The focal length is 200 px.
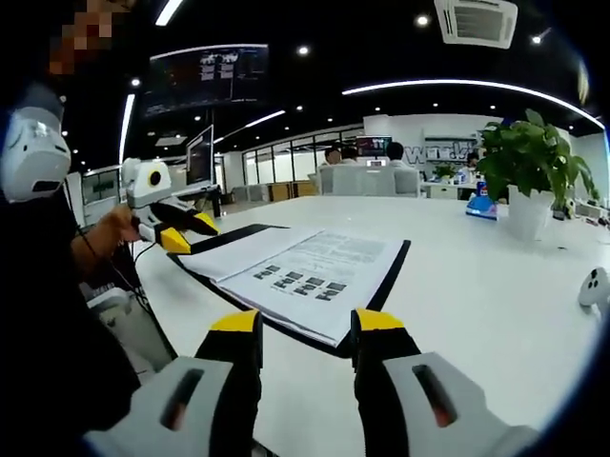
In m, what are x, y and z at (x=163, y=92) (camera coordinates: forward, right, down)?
(0.572, -0.638, -0.595)

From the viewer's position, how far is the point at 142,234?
0.715 ft

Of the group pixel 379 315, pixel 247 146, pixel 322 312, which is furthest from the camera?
pixel 247 146

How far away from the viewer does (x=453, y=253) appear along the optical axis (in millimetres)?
293

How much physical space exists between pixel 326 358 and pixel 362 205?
2.620 feet

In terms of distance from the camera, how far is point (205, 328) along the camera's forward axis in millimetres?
177

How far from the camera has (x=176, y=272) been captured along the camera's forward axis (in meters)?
0.318

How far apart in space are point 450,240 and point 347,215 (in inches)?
15.11

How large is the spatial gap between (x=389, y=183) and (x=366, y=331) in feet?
4.523

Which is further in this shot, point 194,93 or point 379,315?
point 194,93

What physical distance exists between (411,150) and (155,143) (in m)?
6.986

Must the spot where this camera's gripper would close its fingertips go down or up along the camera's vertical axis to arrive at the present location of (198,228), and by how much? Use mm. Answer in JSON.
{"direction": "up", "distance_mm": 52}

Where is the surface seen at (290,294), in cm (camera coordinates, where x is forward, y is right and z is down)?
(22.3, -1.8, 8.0)

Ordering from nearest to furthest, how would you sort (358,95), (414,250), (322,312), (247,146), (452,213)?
(322,312) → (414,250) → (452,213) → (358,95) → (247,146)

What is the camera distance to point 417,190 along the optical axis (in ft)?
6.602

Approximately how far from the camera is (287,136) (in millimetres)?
5386

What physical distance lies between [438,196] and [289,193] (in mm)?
4185

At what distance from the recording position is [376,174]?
1.320 metres

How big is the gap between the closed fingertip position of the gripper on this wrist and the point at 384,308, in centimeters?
10.6

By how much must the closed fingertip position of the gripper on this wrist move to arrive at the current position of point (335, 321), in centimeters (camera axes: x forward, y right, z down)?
(4.3, 1.6, 3.4)

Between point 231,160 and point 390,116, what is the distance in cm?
465.3

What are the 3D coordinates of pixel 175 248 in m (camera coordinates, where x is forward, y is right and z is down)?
(0.217, -0.167, 0.029)

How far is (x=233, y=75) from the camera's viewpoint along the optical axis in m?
0.682

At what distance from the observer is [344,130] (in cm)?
531.6

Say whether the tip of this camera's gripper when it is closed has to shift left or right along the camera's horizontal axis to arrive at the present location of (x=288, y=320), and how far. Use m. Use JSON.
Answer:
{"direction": "left", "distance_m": 0.029}

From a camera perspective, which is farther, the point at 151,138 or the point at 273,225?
the point at 151,138

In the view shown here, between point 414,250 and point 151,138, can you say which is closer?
point 414,250
